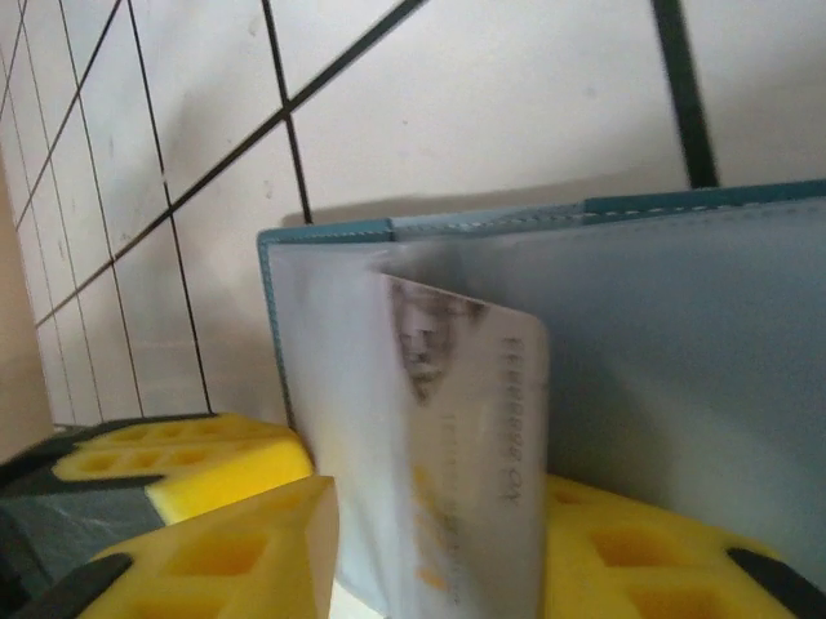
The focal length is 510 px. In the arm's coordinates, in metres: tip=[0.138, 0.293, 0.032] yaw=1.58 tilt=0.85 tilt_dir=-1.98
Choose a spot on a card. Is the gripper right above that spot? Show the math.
Card: at (471, 440)
Spot straight below the gripper: (499, 463)
Error right in the image ~ 0.014 m (measured parallel to the ground, though from here the point appears left of the landing spot)
Error up in the image ~ 0.017 m
Image right, in the arm's axes = (cos(yaw), sin(yaw)) = (cos(1.58), sin(1.58)) = (-0.009, 1.000)
Image up, in the arm's axes = (-sin(yaw), cos(yaw)) = (-1.000, -0.009)
Move = error right * image right + error up * image up = 0.014 * (-0.009, 1.000) + 0.017 * (-1.000, -0.009) = (-0.017, 0.014) m
New position = tip + move = (0.138, 0.293) + (-0.017, 0.014) = (0.121, 0.307) m
Distance to move = sqrt((-0.017)**2 + 0.014**2) = 0.022 m
Lined up (within 0.02 m)? 0.022 >= 0.02, so no
